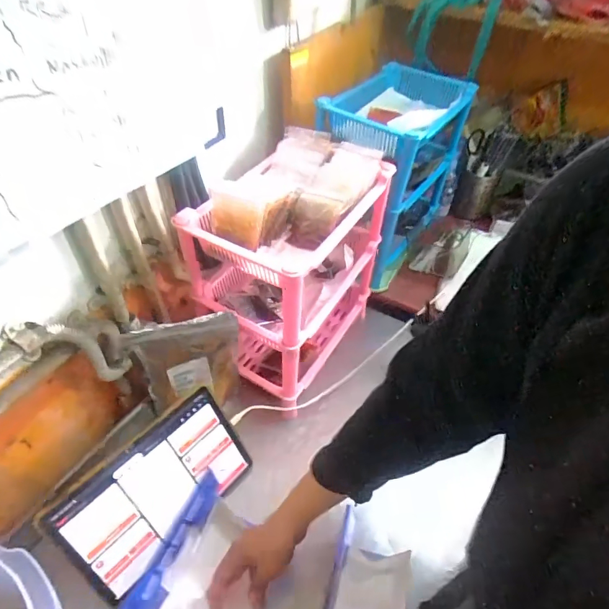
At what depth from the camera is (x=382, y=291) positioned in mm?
903

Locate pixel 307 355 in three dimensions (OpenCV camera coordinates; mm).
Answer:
(5, 97, 803)

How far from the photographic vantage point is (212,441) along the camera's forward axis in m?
0.63

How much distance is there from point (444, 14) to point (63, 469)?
101.1 cm

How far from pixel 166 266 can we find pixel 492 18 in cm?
77.2

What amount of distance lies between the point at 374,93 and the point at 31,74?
24.84 inches

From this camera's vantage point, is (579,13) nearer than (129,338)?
No

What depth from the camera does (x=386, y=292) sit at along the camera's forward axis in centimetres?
88.4

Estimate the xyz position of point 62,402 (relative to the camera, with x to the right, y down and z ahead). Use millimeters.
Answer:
(-331, 133, 577)

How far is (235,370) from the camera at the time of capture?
71.2cm

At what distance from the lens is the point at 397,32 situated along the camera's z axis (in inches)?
36.02

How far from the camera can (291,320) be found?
565 millimetres

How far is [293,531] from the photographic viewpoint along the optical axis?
1.617 feet

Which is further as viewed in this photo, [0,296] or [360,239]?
[360,239]

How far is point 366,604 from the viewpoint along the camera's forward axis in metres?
0.55

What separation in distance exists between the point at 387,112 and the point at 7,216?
2.289ft

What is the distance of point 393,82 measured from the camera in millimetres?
823

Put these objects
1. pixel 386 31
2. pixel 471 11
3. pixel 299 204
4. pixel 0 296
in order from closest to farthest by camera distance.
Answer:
1. pixel 0 296
2. pixel 299 204
3. pixel 471 11
4. pixel 386 31

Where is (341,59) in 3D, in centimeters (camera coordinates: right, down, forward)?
(6.9, -46.0, 79.1)

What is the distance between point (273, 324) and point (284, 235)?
0.14 metres

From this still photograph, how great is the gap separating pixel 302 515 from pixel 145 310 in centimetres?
36.3

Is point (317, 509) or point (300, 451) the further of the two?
point (300, 451)

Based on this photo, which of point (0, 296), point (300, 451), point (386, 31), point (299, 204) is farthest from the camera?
point (386, 31)
